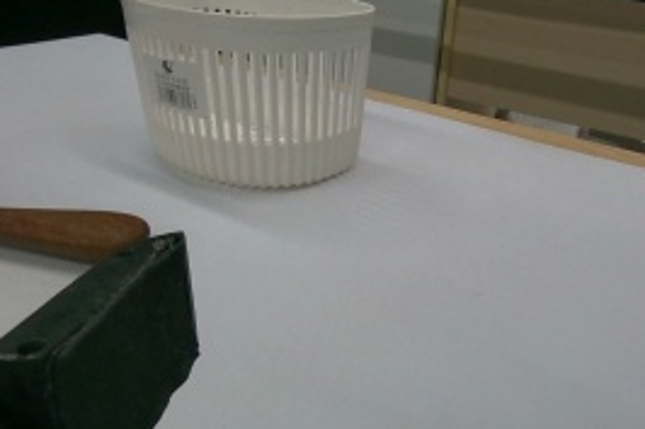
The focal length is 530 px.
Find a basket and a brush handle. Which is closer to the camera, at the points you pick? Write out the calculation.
Basket: pixel (248, 81), depth ≈ 28.4 cm
Brush handle: pixel (18, 226), depth ≈ 23.9 cm
Depths: 23.9 < 28.4
Closer to the camera: brush handle
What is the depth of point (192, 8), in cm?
37.3
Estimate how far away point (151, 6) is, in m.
0.277
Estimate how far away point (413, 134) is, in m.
0.428
